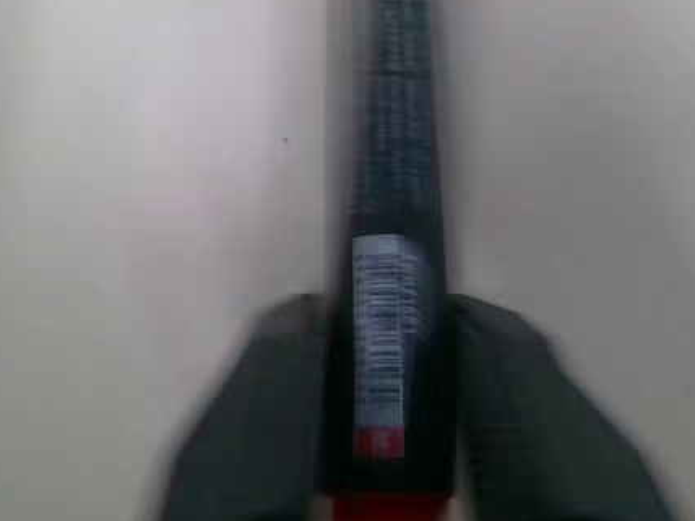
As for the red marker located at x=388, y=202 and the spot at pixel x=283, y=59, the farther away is the spot at pixel x=283, y=59.
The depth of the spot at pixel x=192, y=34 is 0.117 m.
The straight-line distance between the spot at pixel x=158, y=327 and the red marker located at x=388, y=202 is 0.041 m.
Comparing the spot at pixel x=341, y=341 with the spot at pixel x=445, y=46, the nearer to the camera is the spot at pixel x=341, y=341.
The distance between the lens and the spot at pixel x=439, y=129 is 0.098 m.
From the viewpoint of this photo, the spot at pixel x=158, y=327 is 0.099 m away.
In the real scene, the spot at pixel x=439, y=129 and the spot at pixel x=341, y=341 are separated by 0.037 m, point to point.
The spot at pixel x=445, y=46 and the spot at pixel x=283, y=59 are 0.029 m apart.
